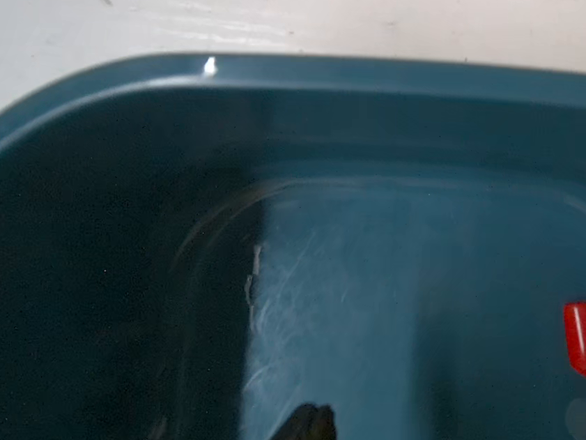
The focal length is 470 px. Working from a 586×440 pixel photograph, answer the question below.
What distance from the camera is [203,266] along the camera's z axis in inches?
5.83

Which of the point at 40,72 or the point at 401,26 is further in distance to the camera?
the point at 40,72

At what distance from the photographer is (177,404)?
0.150 meters

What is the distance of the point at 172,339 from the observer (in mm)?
149

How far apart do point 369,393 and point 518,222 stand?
62mm

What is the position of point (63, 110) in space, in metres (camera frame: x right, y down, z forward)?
(-0.037, -0.018, 0.097)

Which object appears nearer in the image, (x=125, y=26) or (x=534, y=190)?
(x=534, y=190)

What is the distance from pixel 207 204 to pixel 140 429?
56mm

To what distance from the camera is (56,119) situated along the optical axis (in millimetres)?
98

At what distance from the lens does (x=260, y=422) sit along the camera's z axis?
147 millimetres

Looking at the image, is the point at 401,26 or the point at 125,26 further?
the point at 125,26

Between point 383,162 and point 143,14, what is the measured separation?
0.083 meters

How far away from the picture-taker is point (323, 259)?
141 millimetres

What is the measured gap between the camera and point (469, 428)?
131 mm

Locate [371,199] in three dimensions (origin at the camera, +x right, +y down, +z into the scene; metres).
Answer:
(0.023, -0.006, 0.136)

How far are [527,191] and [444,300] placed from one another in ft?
0.126

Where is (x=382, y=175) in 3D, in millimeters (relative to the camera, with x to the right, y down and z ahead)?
(26, -12, 135)

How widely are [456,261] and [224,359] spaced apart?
69 millimetres

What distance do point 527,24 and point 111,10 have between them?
0.409 feet

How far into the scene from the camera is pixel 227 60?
88 mm

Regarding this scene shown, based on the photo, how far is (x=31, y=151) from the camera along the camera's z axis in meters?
0.103
